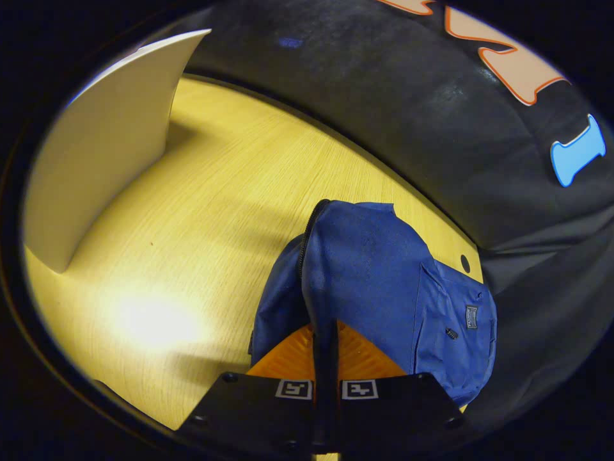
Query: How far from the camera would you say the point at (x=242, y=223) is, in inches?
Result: 8.1 inches
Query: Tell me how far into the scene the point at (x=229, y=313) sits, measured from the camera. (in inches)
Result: 6.2 inches
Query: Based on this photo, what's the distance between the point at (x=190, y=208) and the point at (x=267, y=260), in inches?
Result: 4.0 inches
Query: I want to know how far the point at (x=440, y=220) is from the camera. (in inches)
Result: 16.1 inches
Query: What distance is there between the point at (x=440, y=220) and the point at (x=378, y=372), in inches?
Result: 17.7 inches
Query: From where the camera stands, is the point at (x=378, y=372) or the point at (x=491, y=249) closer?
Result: The point at (x=378, y=372)
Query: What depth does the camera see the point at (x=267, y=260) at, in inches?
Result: 7.8 inches
